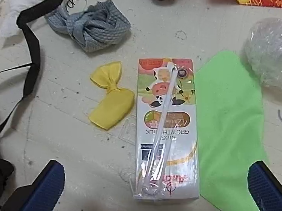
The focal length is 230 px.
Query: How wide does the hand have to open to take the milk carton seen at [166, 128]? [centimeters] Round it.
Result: 5 centimeters
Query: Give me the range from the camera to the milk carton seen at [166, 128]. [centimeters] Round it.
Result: 18 centimeters
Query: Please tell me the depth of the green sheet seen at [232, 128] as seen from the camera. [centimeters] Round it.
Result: 21 centimeters
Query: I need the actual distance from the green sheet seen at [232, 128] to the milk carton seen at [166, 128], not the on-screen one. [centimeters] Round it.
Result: 7 centimeters
